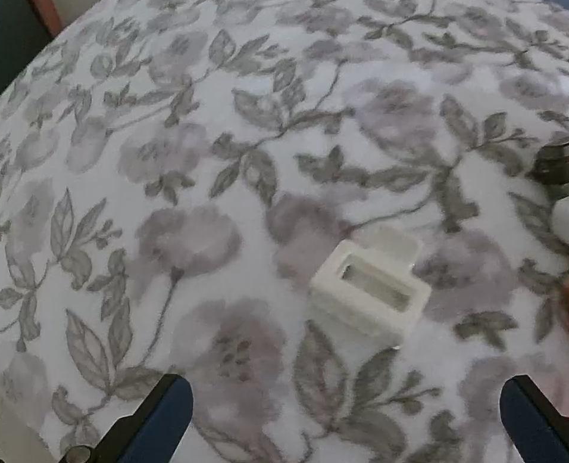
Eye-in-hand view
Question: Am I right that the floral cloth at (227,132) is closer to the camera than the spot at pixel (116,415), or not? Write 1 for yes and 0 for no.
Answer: 0

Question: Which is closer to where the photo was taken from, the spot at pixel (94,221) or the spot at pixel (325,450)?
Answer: the spot at pixel (325,450)

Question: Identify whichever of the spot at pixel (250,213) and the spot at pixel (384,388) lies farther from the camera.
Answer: the spot at pixel (250,213)

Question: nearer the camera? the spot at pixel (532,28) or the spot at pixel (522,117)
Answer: the spot at pixel (522,117)

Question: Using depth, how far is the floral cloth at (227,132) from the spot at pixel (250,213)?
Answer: 7.0 cm

